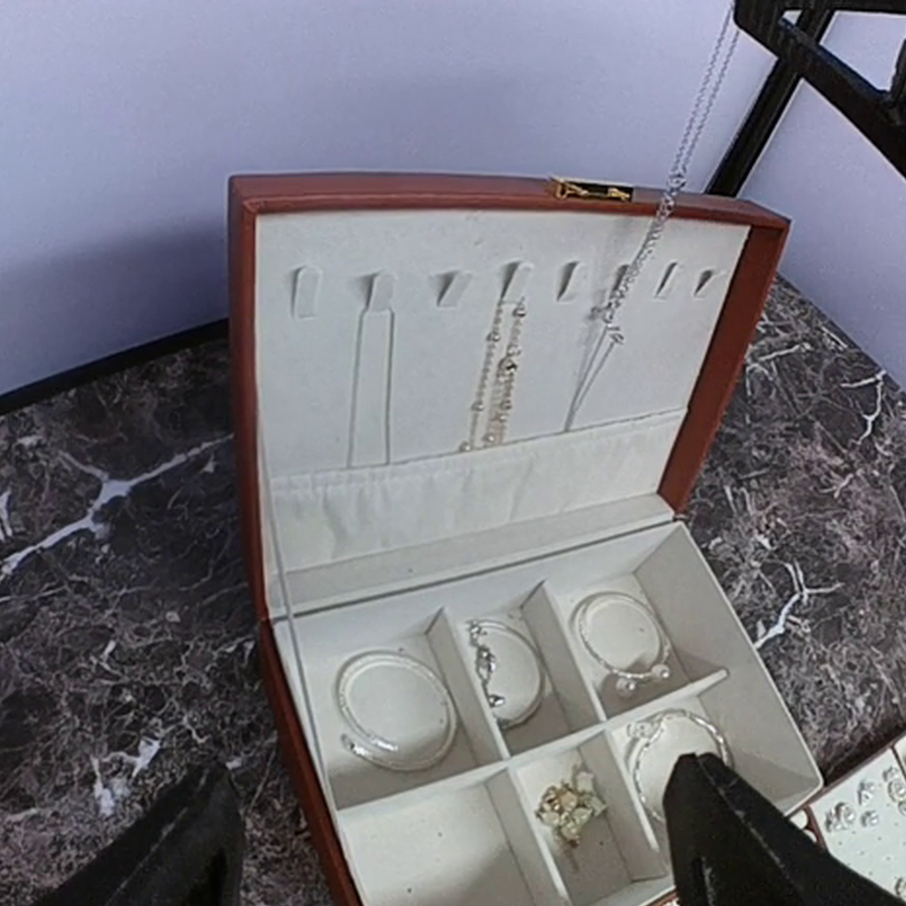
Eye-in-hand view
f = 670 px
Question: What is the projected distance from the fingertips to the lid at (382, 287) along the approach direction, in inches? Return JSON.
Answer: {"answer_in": 6}

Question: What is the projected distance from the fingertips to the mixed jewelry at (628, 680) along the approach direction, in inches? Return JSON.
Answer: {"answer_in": 8}

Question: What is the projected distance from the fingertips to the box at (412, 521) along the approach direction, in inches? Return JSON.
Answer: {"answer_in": 7}

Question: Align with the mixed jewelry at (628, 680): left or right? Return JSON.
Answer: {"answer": "right"}

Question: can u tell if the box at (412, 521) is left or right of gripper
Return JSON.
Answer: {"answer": "left"}

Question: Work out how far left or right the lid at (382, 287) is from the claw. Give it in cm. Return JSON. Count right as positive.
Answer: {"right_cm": -2}

